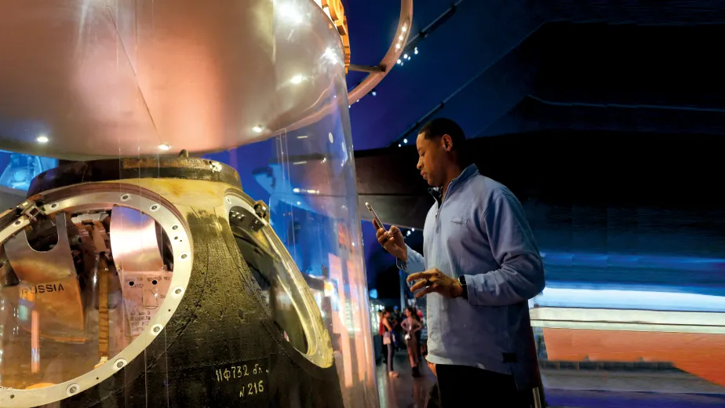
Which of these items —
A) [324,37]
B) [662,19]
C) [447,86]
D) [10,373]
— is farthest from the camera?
[447,86]

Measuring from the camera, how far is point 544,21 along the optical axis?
572cm

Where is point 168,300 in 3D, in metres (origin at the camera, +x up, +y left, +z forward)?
(-0.24, 0.48, 1.14)

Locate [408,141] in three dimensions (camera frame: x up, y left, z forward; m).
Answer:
(1.07, -0.79, 7.96)

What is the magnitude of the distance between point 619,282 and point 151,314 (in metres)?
5.64

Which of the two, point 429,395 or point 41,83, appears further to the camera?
point 429,395

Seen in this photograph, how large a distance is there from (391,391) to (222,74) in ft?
14.2

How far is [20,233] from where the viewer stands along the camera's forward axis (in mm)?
1321

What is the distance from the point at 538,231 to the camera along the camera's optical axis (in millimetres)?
5555

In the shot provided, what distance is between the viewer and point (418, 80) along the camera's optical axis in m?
6.93

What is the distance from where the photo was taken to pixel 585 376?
535 cm

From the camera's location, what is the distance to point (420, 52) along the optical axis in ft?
20.9

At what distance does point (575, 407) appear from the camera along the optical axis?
14.0 ft

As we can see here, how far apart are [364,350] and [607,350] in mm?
4779

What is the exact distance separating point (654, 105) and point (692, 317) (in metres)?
2.56

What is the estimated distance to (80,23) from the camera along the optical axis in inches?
47.8

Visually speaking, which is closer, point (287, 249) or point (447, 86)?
point (287, 249)

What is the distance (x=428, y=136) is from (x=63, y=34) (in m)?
1.14

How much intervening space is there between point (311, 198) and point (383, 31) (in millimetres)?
4506

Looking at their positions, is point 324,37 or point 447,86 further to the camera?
point 447,86

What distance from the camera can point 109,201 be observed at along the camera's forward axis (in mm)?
1308

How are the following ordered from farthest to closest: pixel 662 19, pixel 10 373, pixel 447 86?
pixel 447 86 > pixel 662 19 > pixel 10 373

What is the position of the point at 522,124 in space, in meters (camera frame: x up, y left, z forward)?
(1.30, -2.63, 7.57)
